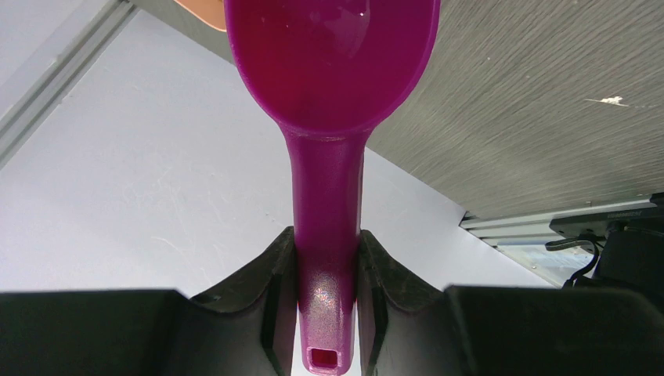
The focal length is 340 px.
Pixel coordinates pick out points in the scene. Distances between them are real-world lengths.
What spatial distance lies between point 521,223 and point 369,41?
1.494 ft

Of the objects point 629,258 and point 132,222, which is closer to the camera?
point 629,258

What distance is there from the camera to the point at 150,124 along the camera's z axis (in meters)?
0.58

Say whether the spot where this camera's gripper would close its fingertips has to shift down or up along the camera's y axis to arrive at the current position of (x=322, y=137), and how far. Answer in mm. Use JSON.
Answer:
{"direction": "up", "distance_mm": 33}

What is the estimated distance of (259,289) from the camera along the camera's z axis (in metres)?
0.08

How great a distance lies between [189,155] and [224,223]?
0.13m

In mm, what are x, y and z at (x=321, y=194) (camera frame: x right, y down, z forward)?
(-3, 1, 107)

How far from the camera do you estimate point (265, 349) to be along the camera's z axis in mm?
64

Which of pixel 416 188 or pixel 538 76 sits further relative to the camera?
pixel 416 188

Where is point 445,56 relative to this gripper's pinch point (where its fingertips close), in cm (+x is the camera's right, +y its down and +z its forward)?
(9.3, -12.5, 12.0)

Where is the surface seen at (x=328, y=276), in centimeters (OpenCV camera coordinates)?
(-0.1, 3.0, 11.7)

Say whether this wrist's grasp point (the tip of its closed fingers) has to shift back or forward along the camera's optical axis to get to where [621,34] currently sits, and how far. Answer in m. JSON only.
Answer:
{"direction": "forward", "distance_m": 0.033}

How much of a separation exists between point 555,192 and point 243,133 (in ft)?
1.57

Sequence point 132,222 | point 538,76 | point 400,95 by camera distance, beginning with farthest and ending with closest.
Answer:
point 132,222, point 538,76, point 400,95

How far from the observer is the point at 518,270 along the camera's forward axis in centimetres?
61.7

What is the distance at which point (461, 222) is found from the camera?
24.29 inches

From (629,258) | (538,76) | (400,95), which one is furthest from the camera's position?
(629,258)

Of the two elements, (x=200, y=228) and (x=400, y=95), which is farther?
(x=200, y=228)

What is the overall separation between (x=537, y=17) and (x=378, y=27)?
0.540 feet

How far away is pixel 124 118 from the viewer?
1.907ft

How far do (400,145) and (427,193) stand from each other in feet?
0.63

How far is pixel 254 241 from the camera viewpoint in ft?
1.88

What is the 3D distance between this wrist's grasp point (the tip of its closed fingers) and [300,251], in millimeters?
34

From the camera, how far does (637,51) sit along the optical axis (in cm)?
18.6

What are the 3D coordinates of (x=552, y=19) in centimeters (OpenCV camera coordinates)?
(12.9, -10.0, 19.6)

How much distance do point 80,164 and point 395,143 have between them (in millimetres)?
516

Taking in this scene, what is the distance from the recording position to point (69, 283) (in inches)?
20.74
